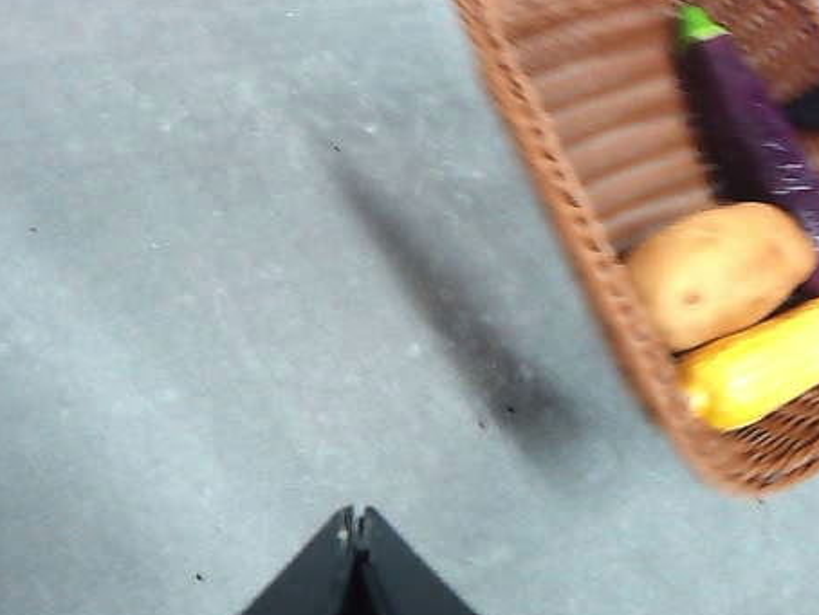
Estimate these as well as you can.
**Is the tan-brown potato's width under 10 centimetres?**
yes

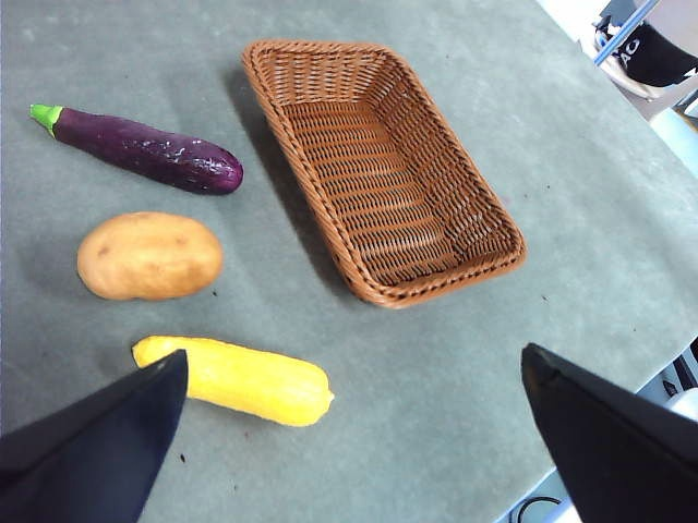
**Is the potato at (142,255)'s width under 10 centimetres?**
yes

